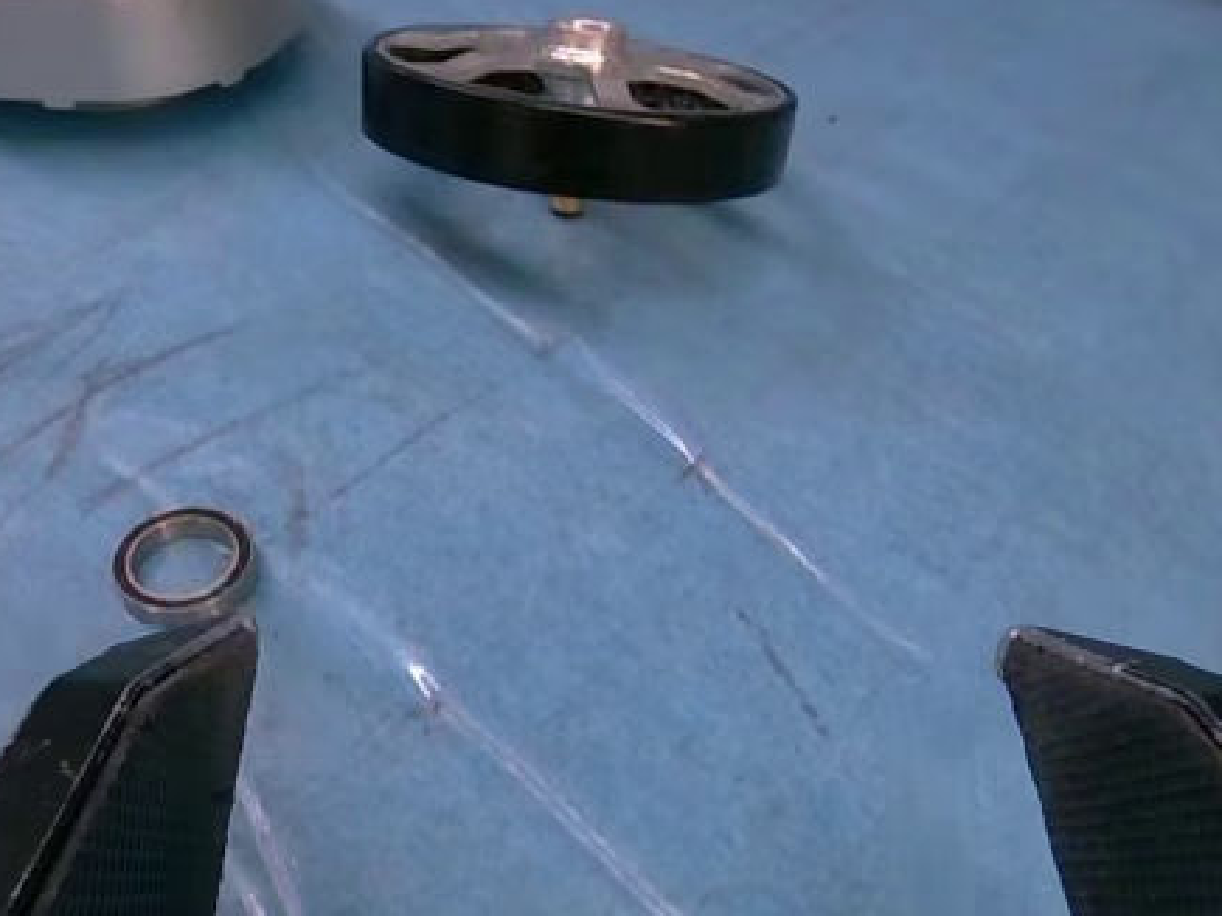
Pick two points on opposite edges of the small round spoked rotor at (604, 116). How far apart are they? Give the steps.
True span ≈ 7.9 cm
Edges: (363, 116), (793, 116)
Apparent span = 793 − 363 = 430 px
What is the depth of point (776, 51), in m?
0.28
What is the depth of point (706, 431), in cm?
19.0
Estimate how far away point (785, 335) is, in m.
0.21
